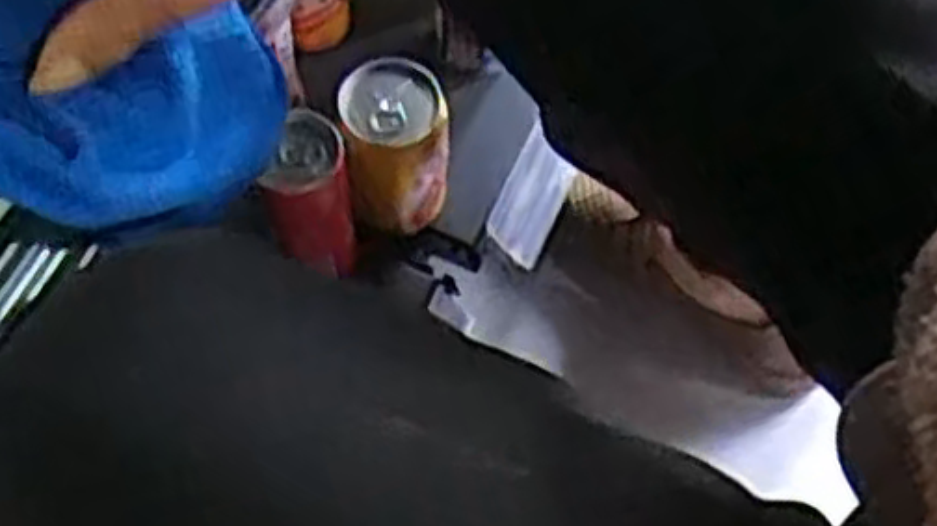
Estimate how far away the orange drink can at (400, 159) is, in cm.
79.5
